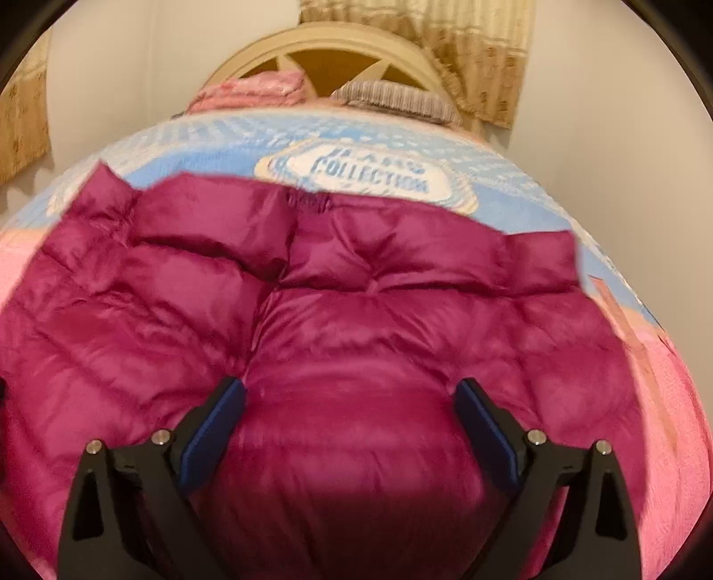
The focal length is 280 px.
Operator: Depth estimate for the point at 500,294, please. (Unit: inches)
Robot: The camera is 6.2 in from the point at 500,294.
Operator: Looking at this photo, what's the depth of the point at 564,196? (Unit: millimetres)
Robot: 1266 mm.
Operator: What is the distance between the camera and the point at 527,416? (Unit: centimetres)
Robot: The camera is 10.2 cm from the point at 527,416.
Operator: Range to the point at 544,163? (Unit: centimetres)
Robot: Depth: 134.9 cm.
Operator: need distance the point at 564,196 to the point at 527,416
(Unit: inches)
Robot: It comes to 75.8 in.
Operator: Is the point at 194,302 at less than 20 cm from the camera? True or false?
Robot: true
